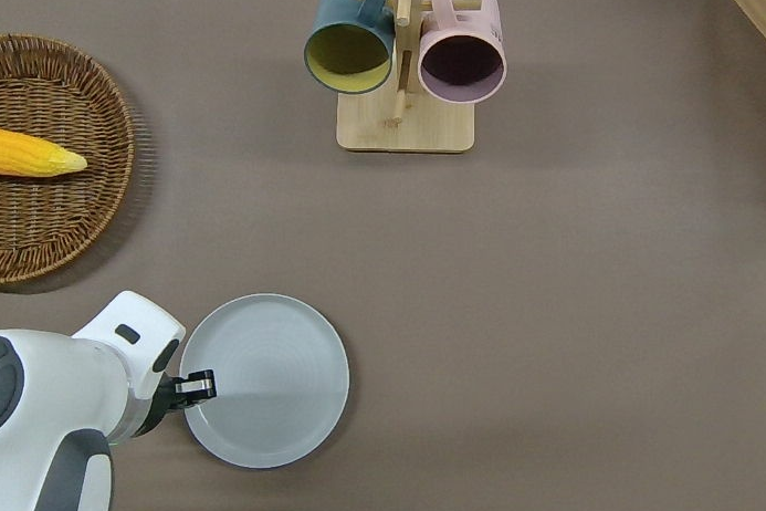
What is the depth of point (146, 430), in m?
0.686
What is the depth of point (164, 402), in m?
0.686
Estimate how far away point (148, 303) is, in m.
0.650
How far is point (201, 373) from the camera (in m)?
0.745
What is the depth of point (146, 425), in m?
0.674
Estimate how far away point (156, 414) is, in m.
0.680
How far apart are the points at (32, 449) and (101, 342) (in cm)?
13.1
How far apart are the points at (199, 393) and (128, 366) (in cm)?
13.9
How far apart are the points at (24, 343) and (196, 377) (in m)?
0.255
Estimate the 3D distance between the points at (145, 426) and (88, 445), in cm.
14.1
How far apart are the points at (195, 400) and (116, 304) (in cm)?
16.4
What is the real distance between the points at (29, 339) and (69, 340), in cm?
4.5
